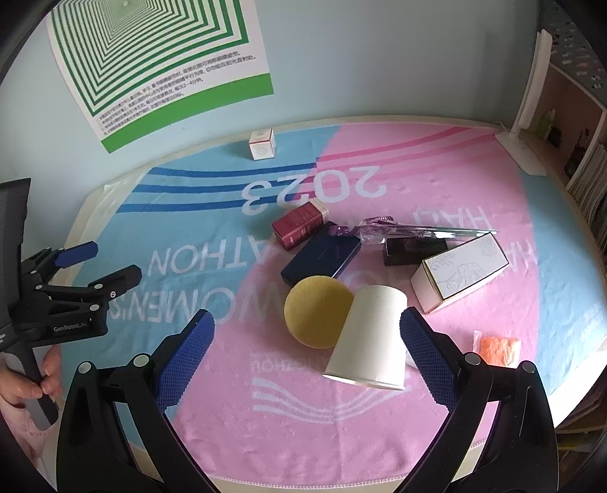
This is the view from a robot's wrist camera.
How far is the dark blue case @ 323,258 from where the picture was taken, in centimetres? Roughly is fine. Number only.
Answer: 26
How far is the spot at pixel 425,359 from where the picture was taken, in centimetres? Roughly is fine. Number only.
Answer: 8
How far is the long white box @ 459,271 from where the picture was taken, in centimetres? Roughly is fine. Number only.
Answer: 19
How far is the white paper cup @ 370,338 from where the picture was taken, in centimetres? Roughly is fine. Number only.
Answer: 17
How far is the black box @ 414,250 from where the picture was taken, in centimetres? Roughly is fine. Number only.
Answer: 24
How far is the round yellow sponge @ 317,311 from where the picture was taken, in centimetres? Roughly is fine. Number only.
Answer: 22
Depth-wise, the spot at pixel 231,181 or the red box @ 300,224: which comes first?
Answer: red box @ 300,224
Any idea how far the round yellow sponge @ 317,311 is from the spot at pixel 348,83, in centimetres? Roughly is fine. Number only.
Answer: 45
